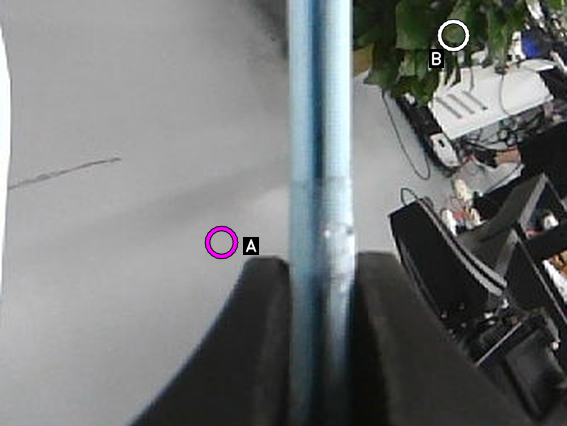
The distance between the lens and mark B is 2.9 meters.
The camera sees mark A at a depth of 2.3 meters.
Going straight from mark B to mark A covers 1.2 meters.
